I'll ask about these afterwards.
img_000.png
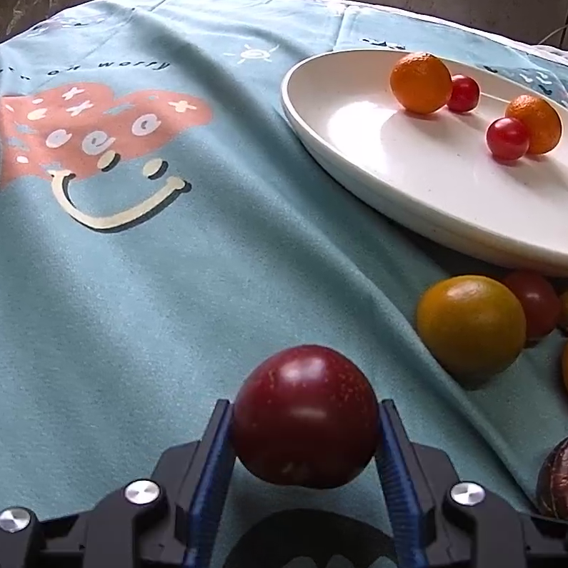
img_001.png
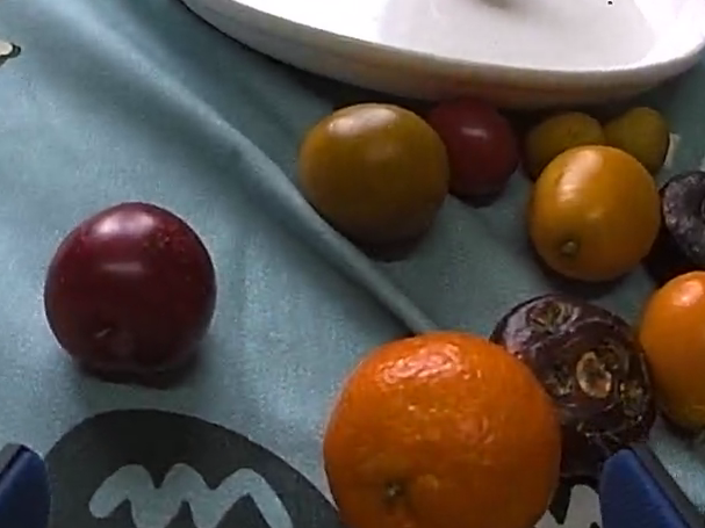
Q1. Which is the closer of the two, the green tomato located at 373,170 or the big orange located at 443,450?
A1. The big orange sits closer.

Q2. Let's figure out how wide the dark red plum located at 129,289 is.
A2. Close to 37 millimetres.

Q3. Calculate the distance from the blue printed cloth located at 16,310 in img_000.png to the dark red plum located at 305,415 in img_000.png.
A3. They're about 126 millimetres apart.

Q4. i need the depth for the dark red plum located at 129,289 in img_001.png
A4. Maybe 147 millimetres.

